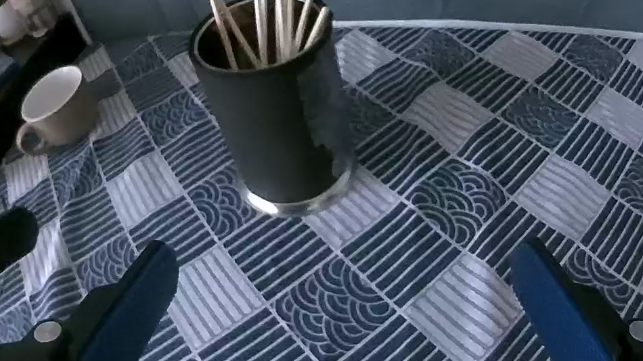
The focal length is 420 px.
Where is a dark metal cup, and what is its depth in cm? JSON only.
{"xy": [281, 118], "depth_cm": 29.8}
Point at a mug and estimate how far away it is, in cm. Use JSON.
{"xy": [60, 112], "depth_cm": 42.2}
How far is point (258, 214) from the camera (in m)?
0.38
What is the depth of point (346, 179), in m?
0.39
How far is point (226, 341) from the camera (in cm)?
29.8
